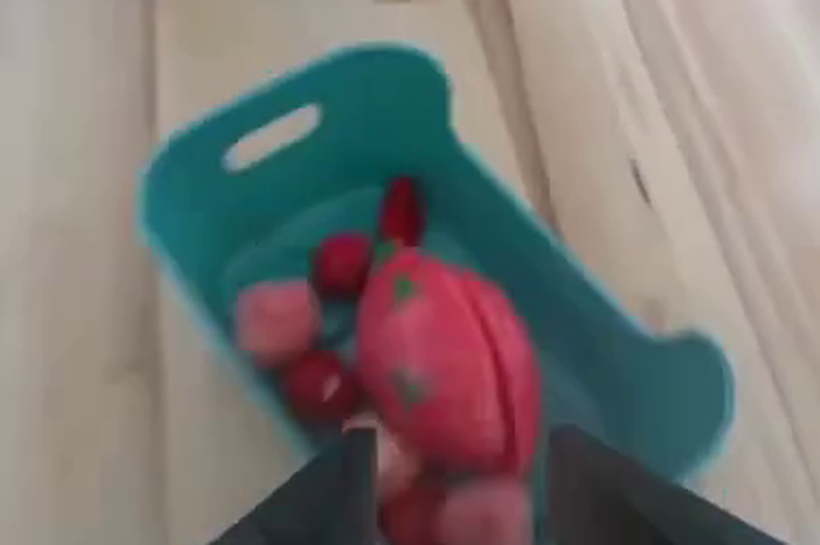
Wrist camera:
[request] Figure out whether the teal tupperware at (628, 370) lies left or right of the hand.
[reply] My answer: right.
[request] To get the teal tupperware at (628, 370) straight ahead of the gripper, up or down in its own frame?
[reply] Move down.
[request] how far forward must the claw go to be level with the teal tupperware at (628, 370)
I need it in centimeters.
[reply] Something like 9.0 centimeters.
